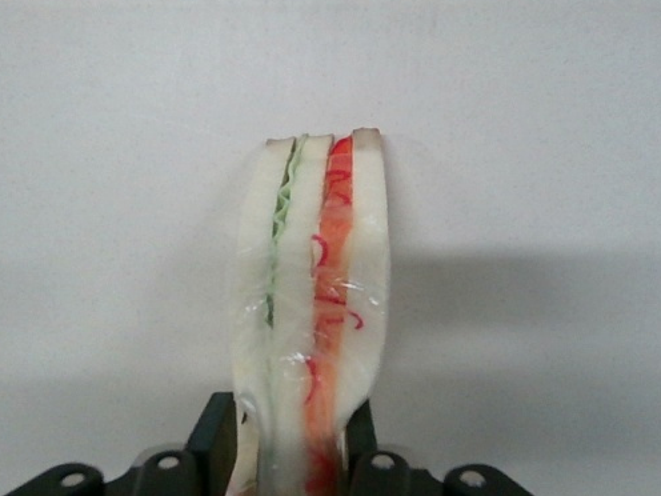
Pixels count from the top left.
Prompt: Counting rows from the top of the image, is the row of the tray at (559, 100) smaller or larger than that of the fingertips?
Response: smaller

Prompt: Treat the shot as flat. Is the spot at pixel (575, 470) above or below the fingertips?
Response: below

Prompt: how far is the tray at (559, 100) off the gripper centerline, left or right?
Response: 10.4cm to the right

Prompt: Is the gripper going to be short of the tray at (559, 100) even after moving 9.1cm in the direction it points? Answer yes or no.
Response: no

